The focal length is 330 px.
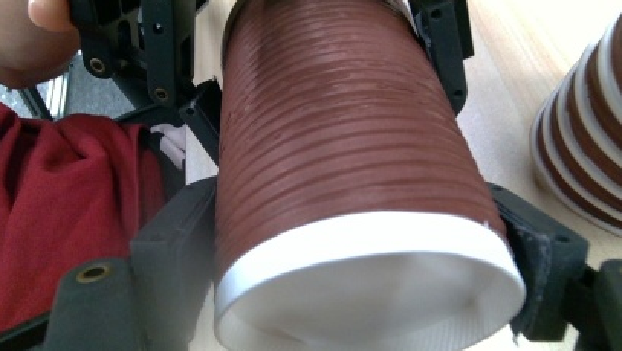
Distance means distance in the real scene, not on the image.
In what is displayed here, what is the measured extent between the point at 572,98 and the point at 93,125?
337mm

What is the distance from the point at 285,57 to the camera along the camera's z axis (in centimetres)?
7.1

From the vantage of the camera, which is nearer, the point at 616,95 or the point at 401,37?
the point at 401,37

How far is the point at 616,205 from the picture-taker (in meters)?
0.130

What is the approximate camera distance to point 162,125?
33.4cm

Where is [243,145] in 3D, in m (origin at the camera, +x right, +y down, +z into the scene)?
(-0.013, -0.006, 0.066)

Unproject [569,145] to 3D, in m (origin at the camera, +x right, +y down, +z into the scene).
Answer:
(0.105, -0.012, 0.135)

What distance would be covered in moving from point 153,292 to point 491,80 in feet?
0.638

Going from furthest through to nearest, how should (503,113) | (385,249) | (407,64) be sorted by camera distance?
(503,113)
(407,64)
(385,249)

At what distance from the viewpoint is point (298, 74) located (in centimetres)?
6.7

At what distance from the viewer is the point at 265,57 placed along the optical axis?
2.94 inches

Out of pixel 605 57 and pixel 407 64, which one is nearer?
pixel 407 64

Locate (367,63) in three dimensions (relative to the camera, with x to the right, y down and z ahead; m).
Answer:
(0.012, -0.023, 0.068)

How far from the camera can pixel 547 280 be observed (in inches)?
2.43

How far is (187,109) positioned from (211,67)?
4.82 inches

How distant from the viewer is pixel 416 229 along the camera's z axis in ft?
0.159

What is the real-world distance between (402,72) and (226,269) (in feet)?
0.172

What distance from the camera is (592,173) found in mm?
128

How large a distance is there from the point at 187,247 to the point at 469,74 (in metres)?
0.184

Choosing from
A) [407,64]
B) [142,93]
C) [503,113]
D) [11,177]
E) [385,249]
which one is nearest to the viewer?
[385,249]

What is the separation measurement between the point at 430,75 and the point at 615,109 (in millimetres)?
79

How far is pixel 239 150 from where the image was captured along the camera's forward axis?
0.220ft

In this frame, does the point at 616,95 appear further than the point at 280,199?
Yes
